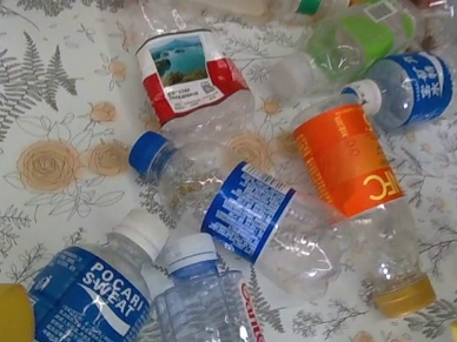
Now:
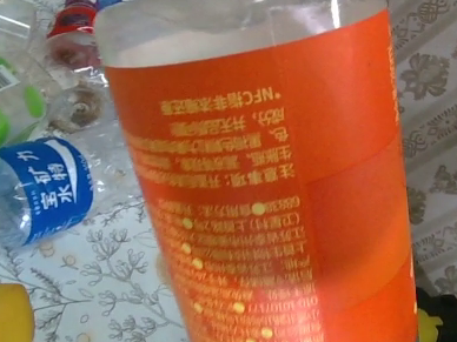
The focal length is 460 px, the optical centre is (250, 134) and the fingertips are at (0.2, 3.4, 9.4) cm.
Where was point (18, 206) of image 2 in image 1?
[403, 94]
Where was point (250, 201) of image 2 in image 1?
out of view
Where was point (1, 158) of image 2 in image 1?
[393, 60]
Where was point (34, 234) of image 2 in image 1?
[413, 115]
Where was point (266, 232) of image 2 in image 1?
out of view
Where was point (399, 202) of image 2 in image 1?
out of view
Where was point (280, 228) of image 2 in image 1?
out of view
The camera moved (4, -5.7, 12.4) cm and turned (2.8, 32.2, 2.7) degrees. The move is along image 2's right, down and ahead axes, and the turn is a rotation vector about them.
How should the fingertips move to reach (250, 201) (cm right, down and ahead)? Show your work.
Match in image 1: out of view, so can't triangulate
Depth by eye ≈ 7.8 cm
Right of the camera = (x − centre x) × depth / focal length = (250 − 250) × 7.8 / 460 = 0.0 cm
Down from the camera = (y − centre y) × depth / focal length = (201 − 134) × 7.8 / 460 = 1.1 cm
From the fingertips = (right, down, depth) − fingertips = (0.0, 1.1, 7.8) − (0.2, 3.4, 9.4) = (-0.2, -2.3, -1.6) cm
Between the fingers? no
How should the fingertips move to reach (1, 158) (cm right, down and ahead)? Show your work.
Match in image 1: (393, 60)
Lens distortion: small
Without the rotation = (393, 60) rotated by (-2.8, -32.2, -2.7) degrees = (124, 84)
Disparity in x = 124 − 1 = 123 px
Pixels from centre = 124 − 250 = -126 px
Depth = (focal length × move right − pixels from centre × move ahead) / disparity = (460 × 4 − (-126) × 12.4) / 123 = (1840 − (-1562.4)) / 123 = 3402.4 / 123 = 27.7 cm
Right of the camera = (x − centre x) × depth / focal length = (1 − 250) × 27.7 / 460 = -15.0 cm
Down from the camera = (y − centre y) × depth / focal length = (158 − 134) × 27.7 / 460 = 1.4 cm
From the fingertips = (right, down, depth) − fingertips = (-15.0, 1.4, 27.7) − (0.2, 3.4, 9.4) = (-15.2, -2.0, 18.3) cm
Between the fingers? no
